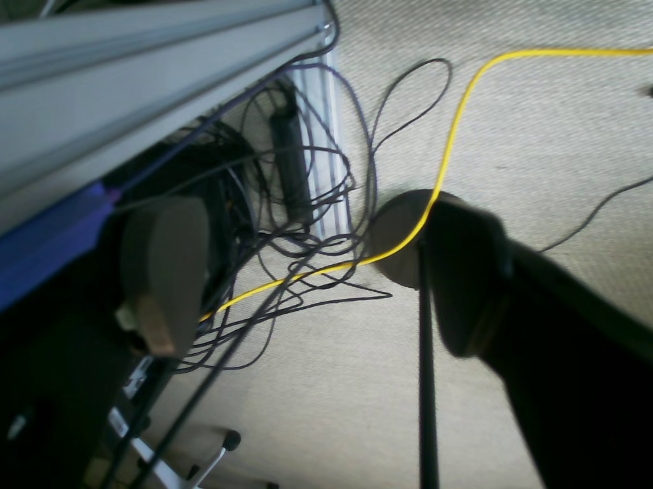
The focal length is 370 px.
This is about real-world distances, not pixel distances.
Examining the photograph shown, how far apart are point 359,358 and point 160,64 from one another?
904mm

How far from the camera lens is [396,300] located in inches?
33.06

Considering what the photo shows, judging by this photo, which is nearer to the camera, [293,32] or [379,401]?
[293,32]

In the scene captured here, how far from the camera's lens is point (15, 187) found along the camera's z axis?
0.121 m

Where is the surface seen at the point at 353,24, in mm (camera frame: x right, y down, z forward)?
(38, -316, 536)

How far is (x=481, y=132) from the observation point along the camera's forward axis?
59.5 centimetres

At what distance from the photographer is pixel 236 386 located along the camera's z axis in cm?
117.7

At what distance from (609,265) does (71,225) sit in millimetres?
832

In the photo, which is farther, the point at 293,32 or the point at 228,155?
the point at 228,155

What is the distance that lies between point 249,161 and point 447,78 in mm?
355

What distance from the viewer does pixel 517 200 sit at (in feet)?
2.134

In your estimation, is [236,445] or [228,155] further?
[236,445]

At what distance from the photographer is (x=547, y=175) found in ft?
2.024

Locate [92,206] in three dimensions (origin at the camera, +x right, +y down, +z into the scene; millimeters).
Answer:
(-92, -15, 142)

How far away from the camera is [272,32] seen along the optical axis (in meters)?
0.341

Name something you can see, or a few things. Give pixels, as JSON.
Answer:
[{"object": "yellow cord", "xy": [454, 129]}]

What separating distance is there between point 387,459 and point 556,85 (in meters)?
1.237

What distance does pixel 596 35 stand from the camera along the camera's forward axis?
50.0cm
